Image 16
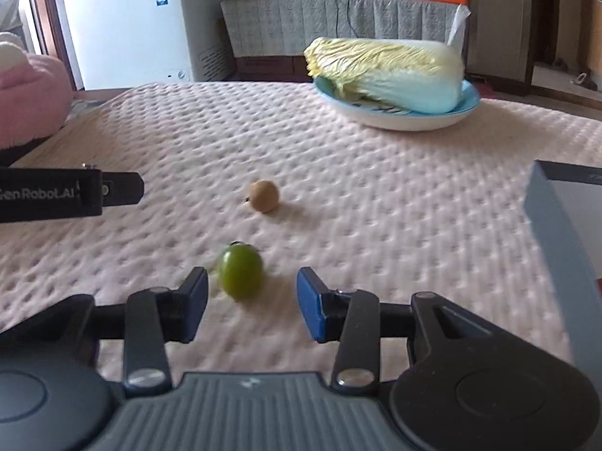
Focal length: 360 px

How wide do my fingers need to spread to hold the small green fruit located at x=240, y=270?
28mm
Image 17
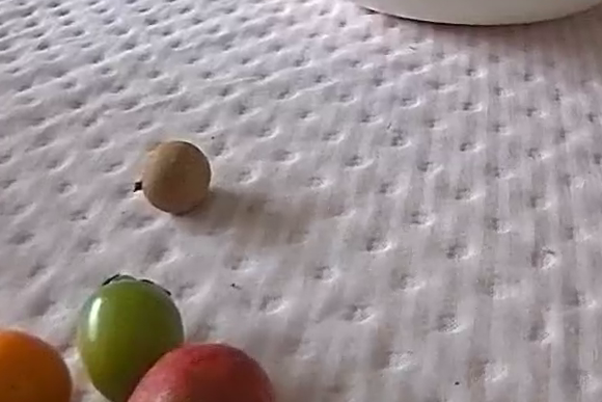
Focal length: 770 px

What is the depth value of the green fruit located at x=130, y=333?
185mm
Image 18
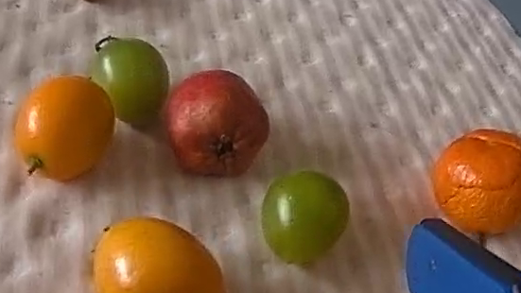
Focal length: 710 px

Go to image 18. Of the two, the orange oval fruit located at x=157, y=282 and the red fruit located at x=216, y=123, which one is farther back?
the red fruit
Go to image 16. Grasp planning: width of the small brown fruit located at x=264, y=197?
24mm
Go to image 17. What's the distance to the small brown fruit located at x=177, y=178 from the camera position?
247mm
